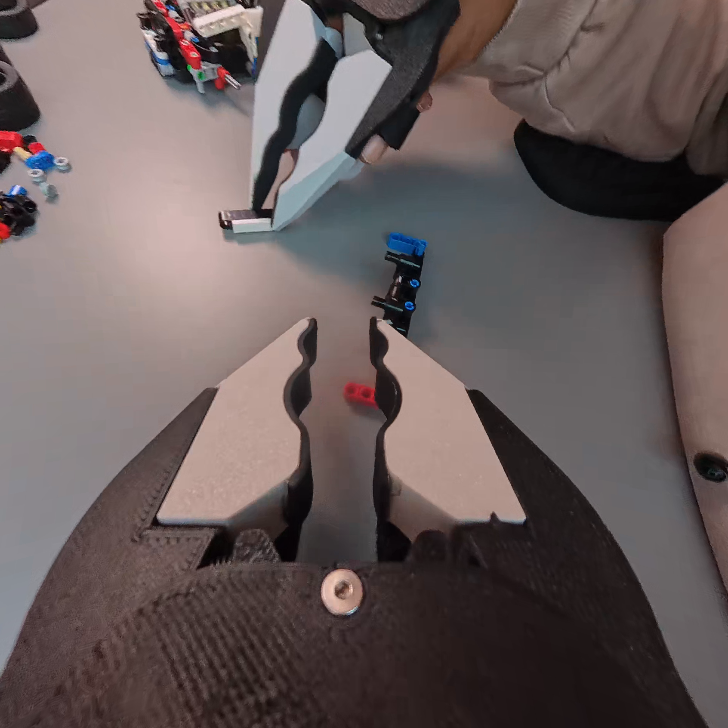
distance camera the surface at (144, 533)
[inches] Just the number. 2.3
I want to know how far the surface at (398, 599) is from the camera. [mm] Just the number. 51
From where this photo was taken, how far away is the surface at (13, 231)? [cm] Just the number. 17.6
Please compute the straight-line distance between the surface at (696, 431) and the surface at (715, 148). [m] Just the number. 0.253
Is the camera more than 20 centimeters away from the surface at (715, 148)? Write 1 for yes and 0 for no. 1
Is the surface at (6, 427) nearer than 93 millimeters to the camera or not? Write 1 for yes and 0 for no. 0
